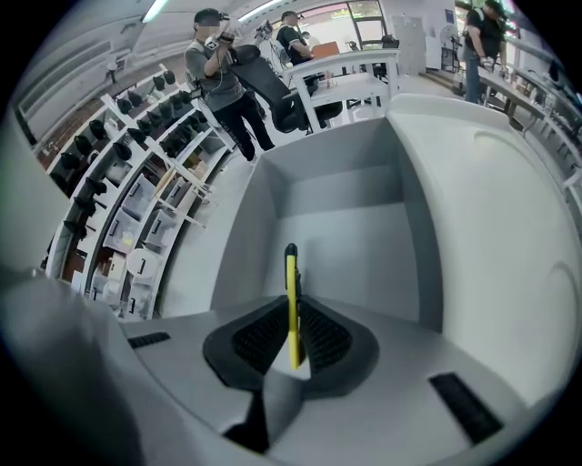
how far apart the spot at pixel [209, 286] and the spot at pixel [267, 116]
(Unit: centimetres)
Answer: 343.7
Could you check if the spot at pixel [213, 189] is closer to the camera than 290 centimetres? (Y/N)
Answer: Y
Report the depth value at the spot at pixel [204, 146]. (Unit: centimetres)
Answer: 214.3
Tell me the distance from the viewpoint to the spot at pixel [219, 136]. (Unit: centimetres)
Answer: 197.1
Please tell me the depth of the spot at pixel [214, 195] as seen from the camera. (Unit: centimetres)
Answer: 173.4
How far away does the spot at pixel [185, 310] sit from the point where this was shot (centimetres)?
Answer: 103.1
